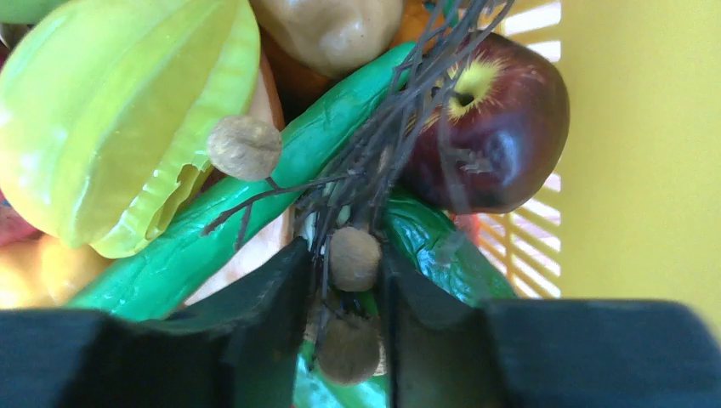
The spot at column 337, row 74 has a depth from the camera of 146 mm.
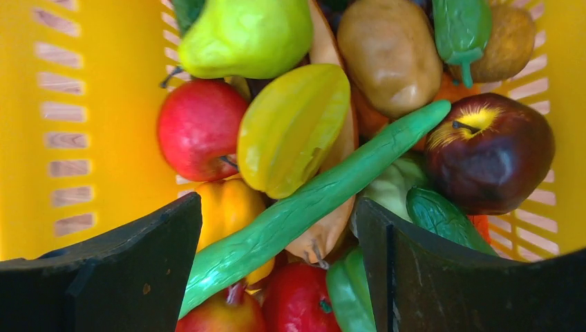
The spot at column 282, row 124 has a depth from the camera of 176 mm.
